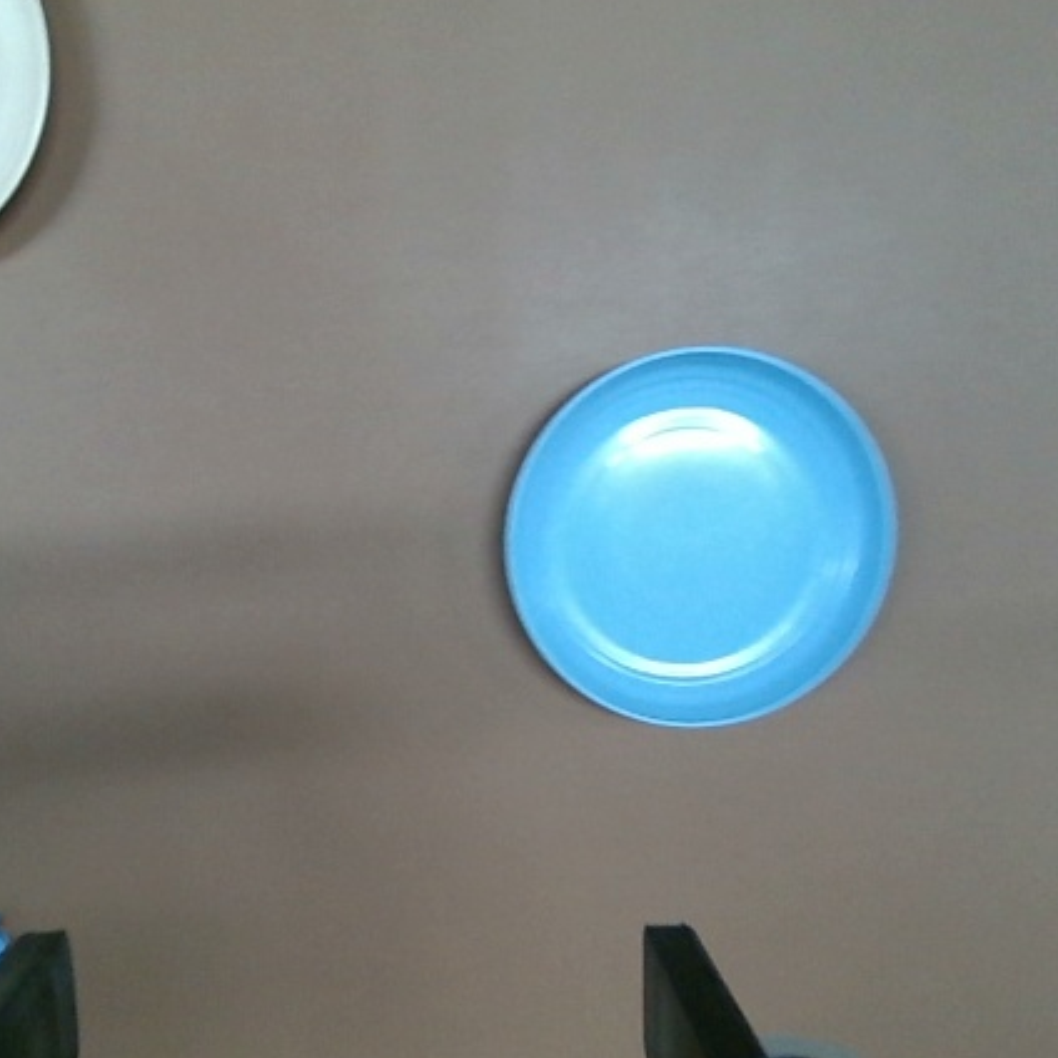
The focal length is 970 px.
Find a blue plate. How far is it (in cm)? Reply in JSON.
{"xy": [699, 542], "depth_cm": 51.3}
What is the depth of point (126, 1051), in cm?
58.4
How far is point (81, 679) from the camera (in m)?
0.54
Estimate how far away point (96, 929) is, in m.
0.57
